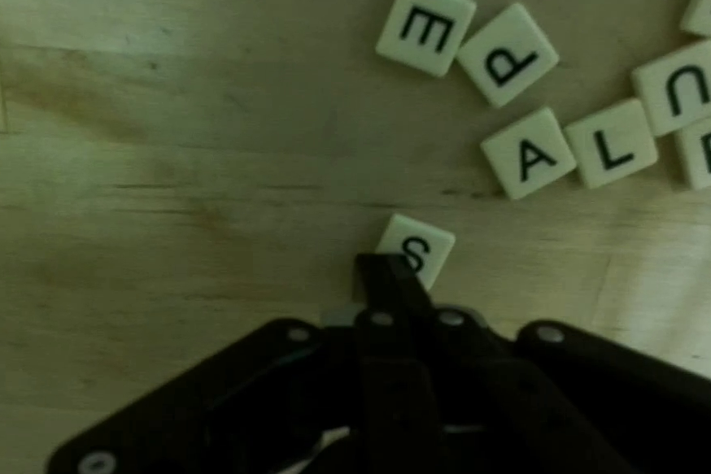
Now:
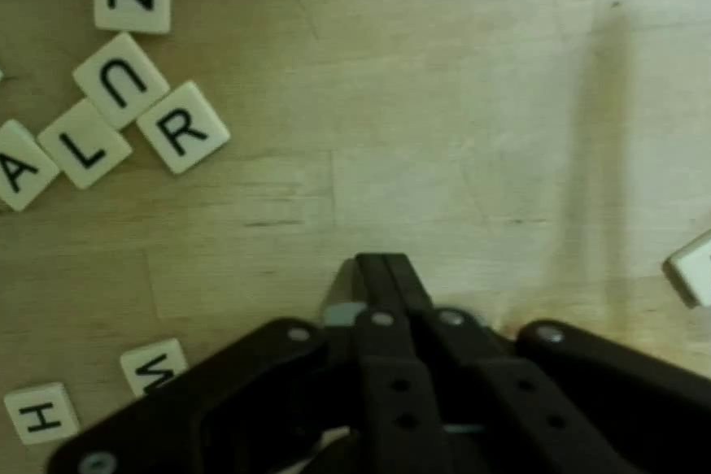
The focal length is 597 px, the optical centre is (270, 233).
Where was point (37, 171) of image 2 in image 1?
[554, 164]
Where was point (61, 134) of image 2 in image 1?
[597, 131]
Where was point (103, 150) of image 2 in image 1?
[632, 154]
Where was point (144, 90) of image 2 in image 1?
[706, 102]
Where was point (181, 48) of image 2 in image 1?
out of view
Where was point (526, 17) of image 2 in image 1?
out of view
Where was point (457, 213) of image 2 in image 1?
out of view
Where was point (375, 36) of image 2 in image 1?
out of view
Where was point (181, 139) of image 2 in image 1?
out of view
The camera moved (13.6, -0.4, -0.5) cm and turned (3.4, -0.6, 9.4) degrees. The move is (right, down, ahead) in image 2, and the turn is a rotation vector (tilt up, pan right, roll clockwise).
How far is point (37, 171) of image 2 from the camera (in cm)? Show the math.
Match in image 1: (554, 164)
Lens distortion: small
Without the rotation = (554, 164) rotated by (-3.4, 0.6, -9.4) degrees = (547, 154)
Parallax in x = 547 - 37 = 510 px
Pixels from centre = 547 - 270 = 277 px
Depth = (focal length · move right - pixels from centre · move ahead) / parallax = (597 · 13.6 - 277 · (-0.5)) / 510 = (8119.2 - (-138.5)) / 510 = 8257.7 / 510 = 16.2 cm
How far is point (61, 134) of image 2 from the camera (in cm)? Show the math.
Match in image 1: (597, 131)
Lens distortion: small
Without the rotation = (597, 131) rotated by (-3.4, 0.6, -9.4) degrees = (583, 114)
Parallax in x = 583 - 61 = 522 px
Pixels from centre = 583 - 270 = 313 px
Depth = (focal length · move right - pixels from centre · move ahead) / parallax = (597 · 13.6 - 313 · (-0.5)) / 522 = (8119.2 - (-156.5)) / 522 = 8275.7 / 522 = 15.9 cm
